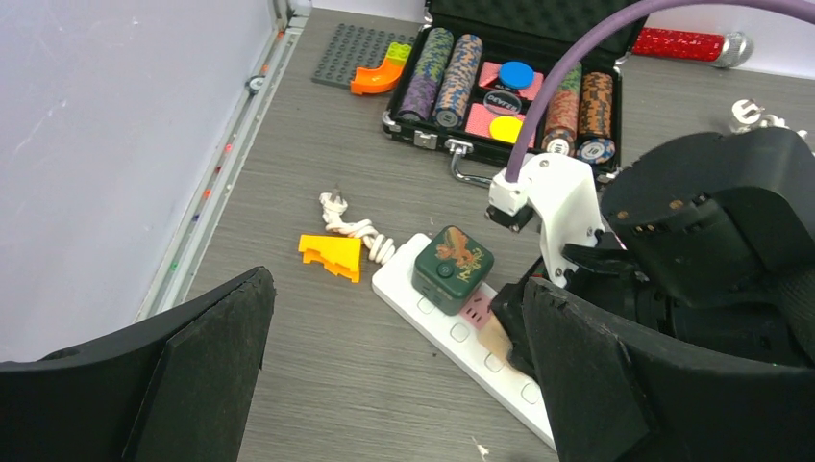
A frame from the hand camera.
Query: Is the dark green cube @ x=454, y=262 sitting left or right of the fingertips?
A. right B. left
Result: A
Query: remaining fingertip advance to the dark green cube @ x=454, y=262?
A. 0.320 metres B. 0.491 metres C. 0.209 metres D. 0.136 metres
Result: D
